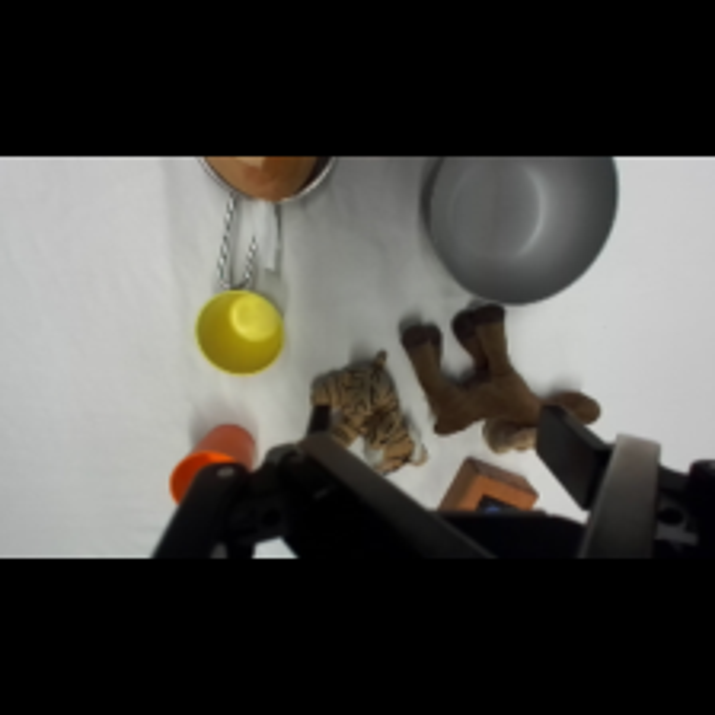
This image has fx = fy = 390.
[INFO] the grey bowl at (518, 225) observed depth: 417mm
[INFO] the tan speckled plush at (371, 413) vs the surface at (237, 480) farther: The tan speckled plush at (371, 413)
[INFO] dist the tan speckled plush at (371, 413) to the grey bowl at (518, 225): 258mm
